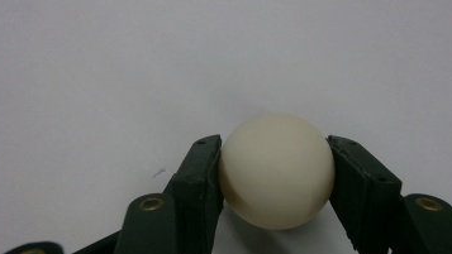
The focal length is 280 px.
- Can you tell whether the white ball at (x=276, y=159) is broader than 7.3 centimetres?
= no
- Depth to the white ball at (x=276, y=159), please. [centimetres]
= 8
